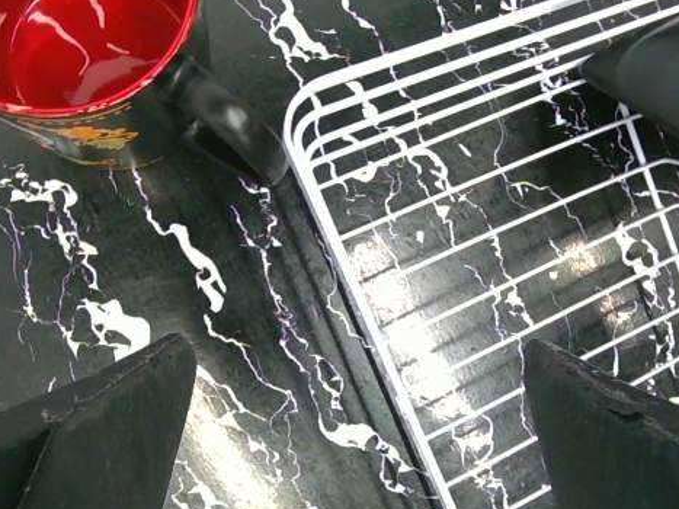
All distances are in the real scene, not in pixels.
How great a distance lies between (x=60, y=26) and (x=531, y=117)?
0.875 feet

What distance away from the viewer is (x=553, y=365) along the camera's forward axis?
126mm

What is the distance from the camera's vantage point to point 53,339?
298 millimetres

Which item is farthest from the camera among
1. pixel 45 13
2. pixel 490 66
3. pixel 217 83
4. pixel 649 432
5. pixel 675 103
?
pixel 490 66

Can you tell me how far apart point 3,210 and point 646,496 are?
311mm

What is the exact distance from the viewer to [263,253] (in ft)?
1.045

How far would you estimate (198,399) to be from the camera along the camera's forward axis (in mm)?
310

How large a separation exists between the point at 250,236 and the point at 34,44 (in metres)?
0.142

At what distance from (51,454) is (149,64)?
26.7 centimetres

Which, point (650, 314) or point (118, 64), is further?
point (650, 314)

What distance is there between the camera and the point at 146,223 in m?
0.308

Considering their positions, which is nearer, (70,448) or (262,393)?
(70,448)

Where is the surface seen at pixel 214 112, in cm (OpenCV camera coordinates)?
(-4.7, -5.3, 21.7)

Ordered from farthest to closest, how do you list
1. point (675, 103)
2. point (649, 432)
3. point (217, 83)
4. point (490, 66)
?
point (490, 66)
point (675, 103)
point (217, 83)
point (649, 432)

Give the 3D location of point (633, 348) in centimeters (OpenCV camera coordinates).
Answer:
(19.1, 6.1, 35.6)

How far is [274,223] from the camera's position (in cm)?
32.0

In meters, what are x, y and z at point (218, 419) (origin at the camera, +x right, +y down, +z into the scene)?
(-0.066, 0.091, 0.311)

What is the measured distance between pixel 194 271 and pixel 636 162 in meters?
0.285

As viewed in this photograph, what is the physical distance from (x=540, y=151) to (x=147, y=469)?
0.305 metres

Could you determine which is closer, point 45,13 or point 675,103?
point 675,103

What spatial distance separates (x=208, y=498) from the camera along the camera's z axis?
0.309 metres

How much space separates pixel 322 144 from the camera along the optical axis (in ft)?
1.067

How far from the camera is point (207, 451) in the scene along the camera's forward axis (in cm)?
30.9
